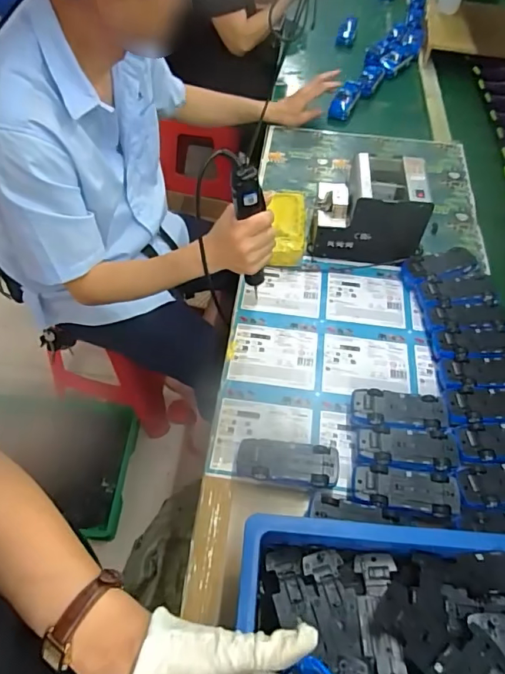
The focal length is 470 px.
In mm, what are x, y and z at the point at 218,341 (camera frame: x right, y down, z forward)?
(-72, 9, 985)

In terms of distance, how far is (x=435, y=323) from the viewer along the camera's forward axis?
0.734 m

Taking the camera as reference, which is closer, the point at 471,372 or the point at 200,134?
the point at 471,372

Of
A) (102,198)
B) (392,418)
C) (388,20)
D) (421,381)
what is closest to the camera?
(392,418)

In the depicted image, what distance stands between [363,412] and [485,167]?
74.2cm

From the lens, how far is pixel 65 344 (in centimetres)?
102.9

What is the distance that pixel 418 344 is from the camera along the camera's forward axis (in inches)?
29.65

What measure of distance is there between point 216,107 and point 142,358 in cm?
61.3

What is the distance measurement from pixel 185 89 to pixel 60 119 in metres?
0.477

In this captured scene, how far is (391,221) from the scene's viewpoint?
0.770 metres

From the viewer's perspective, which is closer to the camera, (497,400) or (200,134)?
(497,400)

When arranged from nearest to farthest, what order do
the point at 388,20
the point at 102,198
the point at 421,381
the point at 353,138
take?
the point at 421,381 < the point at 102,198 < the point at 353,138 < the point at 388,20

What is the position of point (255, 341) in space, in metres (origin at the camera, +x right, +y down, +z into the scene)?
(0.004, 0.007, 0.744)

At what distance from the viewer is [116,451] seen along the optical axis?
1.291m

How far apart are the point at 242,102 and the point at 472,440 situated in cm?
88.4

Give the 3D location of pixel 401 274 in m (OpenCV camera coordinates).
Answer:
(0.264, -0.110, 0.825)

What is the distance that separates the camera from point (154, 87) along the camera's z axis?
90.5 cm

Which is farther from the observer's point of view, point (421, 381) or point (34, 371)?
point (34, 371)

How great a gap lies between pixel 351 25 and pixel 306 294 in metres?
0.989

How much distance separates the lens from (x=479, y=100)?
1167 mm

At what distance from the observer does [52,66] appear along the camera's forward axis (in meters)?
0.654

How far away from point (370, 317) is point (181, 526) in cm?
65.8

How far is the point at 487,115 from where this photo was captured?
1.134 m
